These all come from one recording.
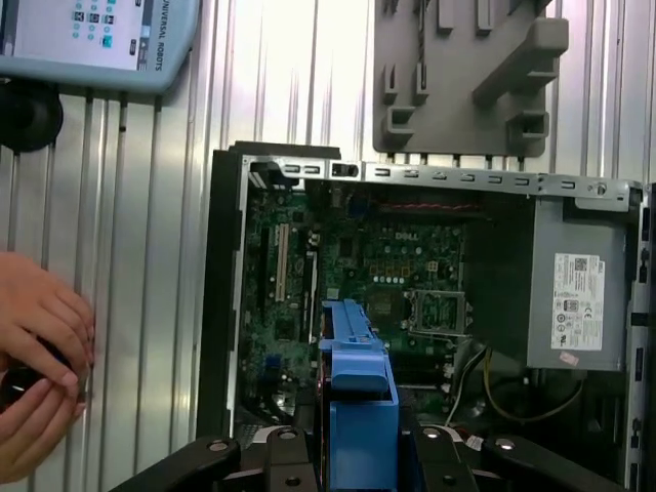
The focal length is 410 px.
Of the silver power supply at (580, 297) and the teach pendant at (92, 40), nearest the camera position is the silver power supply.
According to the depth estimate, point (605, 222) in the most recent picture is 329 millimetres from the camera.
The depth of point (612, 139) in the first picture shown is 498 millimetres.
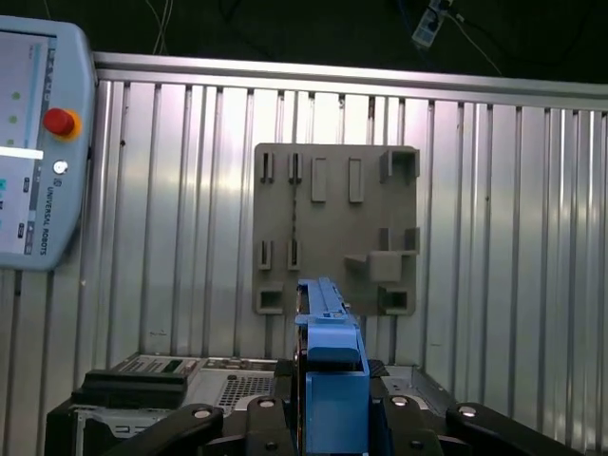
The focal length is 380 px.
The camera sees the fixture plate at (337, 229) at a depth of 478 millimetres.
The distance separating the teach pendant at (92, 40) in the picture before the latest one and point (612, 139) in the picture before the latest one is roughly 623 millimetres.
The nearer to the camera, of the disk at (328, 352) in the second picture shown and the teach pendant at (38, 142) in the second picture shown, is the disk.
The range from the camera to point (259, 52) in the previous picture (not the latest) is 484 millimetres.
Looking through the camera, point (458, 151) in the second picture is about 503 millimetres away.
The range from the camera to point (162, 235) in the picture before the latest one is 476 millimetres.
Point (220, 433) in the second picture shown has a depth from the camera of 106 millimetres.
